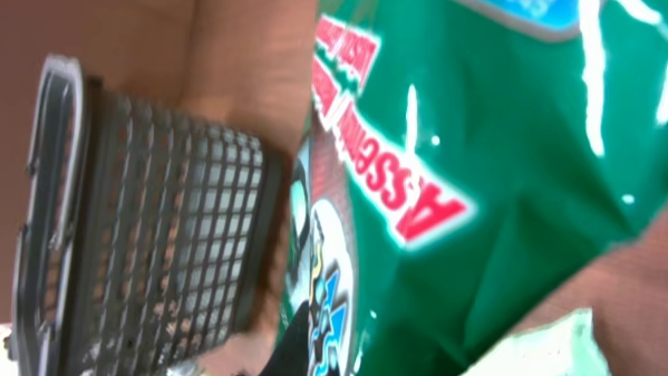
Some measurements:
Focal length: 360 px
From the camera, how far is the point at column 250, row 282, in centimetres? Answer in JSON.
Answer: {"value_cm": 55.9}
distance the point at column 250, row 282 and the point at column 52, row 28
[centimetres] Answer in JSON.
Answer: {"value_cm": 59.5}
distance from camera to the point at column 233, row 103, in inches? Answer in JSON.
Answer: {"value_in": 25.8}
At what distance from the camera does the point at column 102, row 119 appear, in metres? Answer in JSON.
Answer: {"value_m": 0.346}
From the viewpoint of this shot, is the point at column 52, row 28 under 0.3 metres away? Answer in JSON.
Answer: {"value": false}
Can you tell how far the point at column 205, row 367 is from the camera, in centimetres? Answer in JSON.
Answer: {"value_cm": 66.7}
